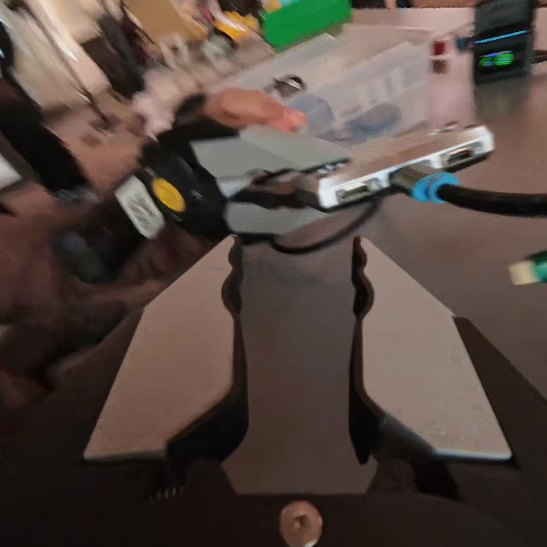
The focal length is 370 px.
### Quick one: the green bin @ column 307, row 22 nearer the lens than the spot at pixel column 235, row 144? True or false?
false

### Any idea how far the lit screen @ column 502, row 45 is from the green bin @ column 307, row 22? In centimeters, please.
86.5cm

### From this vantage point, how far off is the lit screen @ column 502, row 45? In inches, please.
17.7in

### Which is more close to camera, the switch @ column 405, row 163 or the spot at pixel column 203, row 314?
the spot at pixel column 203, row 314

